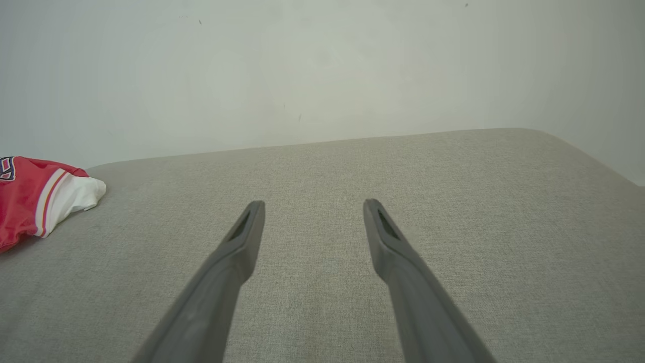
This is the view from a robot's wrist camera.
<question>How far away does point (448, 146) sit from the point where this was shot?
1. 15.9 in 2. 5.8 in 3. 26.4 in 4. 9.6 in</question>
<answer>1</answer>
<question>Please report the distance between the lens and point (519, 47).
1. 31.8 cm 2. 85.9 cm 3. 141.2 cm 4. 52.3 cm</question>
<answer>4</answer>
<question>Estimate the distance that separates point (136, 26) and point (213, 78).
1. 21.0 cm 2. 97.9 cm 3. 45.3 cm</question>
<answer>1</answer>
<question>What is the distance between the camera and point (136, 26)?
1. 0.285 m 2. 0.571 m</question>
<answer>2</answer>
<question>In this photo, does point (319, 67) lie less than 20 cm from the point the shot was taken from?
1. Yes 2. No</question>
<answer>2</answer>
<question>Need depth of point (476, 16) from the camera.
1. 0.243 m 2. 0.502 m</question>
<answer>2</answer>
